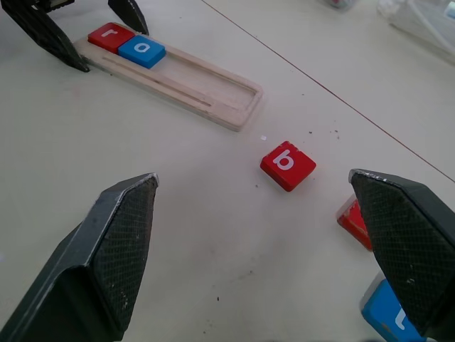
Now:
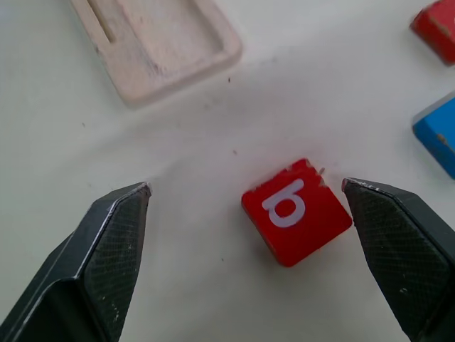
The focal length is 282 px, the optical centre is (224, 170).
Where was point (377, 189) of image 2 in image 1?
on the gripper
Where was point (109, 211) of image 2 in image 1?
on the gripper
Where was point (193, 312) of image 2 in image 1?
out of view
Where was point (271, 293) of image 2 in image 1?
out of view
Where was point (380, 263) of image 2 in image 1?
on the gripper
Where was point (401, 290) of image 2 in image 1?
on the gripper
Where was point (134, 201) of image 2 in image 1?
on the gripper
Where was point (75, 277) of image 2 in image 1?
on the gripper
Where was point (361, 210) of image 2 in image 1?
on the gripper
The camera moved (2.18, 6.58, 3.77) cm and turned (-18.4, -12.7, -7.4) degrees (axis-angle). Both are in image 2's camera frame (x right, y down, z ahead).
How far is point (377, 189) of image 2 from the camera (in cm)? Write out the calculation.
In image 1: it moves with the camera, so can't triangulate
Estimated depth: about 8.2 cm
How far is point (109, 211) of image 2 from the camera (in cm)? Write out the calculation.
In image 1: it moves with the camera, so can't triangulate
Estimated depth: about 7.1 cm
